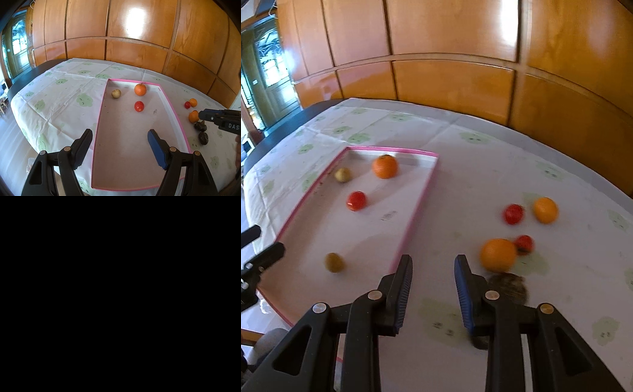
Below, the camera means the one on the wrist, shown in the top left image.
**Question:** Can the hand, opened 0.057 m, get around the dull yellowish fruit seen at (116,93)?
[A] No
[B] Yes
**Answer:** B

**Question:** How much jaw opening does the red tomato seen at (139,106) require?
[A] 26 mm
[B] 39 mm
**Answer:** A

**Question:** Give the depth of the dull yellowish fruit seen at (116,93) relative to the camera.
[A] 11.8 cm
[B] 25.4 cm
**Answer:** B

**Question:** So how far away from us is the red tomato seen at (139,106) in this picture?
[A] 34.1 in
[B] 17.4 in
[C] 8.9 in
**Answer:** C

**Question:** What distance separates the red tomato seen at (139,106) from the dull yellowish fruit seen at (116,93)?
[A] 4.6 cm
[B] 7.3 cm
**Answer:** B

